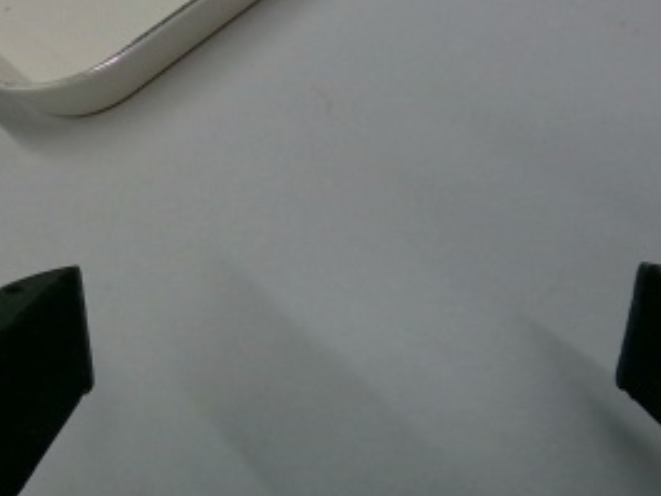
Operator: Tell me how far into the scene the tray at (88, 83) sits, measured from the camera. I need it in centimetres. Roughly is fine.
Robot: 15
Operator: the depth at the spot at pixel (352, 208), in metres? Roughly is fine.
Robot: 0.14
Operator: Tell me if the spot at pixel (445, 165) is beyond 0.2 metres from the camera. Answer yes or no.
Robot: no
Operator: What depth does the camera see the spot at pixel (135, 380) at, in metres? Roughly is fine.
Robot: 0.12
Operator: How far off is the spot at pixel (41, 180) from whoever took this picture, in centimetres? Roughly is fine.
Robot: 15
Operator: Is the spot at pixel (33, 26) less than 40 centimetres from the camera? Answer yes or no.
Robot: yes
